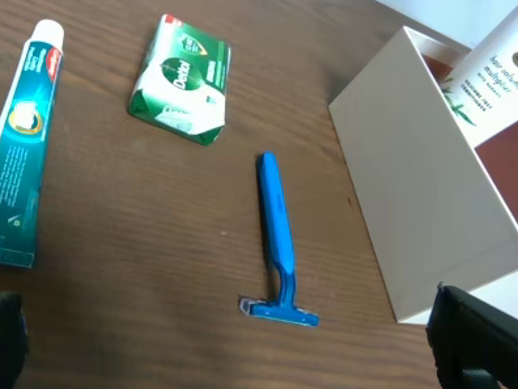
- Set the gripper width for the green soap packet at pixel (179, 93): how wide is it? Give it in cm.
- 5.5 centimetres
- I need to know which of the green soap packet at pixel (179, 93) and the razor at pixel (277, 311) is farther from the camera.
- the green soap packet
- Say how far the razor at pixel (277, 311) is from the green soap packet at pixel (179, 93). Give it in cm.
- 13.4 centimetres
